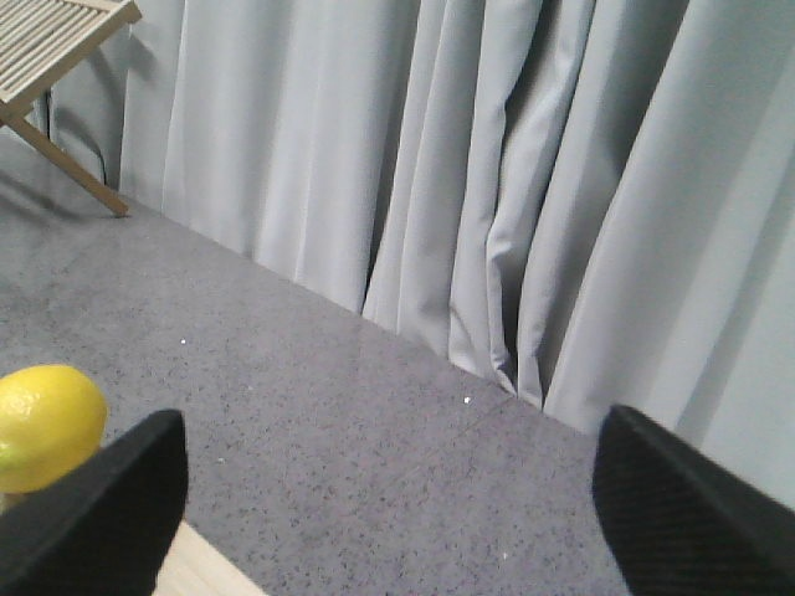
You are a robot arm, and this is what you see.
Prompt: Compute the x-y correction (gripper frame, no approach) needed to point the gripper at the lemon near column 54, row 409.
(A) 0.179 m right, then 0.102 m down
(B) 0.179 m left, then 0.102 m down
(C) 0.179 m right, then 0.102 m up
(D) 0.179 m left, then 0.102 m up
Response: B

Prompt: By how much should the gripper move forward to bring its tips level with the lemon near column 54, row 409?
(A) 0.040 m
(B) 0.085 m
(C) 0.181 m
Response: C

